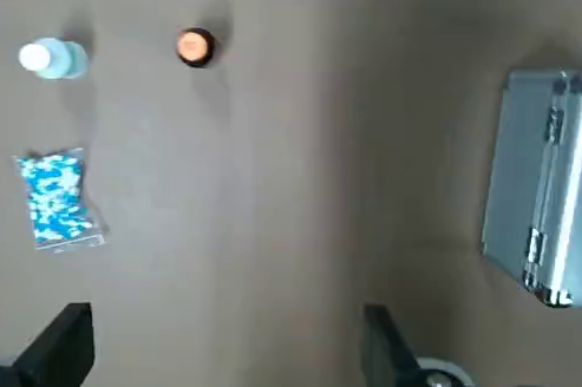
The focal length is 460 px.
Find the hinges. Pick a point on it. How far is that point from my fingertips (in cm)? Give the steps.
Where the fingertips would meet: at (230, 312), depth ≈ 15.6 cm
Hinges: at (554, 126), depth ≈ 48.2 cm
Ahead = object depth − fingertip depth = 48.2 − 15.6 = 32.6 cm
Right of the fingertips ≈ 32.6 cm
Down from the fingertips ≈ -9.0 cm
Distance = √(ahead² + right² + down²) = √(32.6² + 32.6² + (-9.0)²) = 47.0 cm
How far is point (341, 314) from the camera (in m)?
0.65
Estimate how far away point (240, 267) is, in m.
0.64
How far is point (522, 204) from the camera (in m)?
0.54
